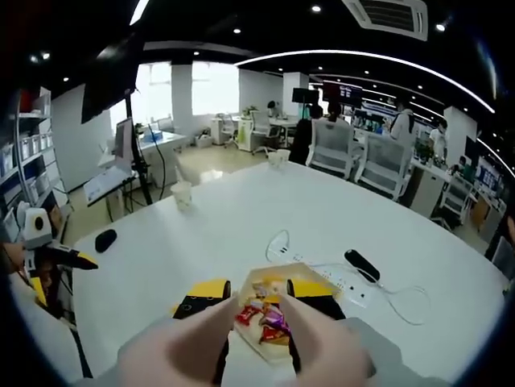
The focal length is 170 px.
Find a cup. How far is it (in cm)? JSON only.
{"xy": [181, 189], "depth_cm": 52.0}
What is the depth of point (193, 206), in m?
0.572
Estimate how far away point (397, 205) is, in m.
0.615
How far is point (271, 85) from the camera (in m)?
5.238
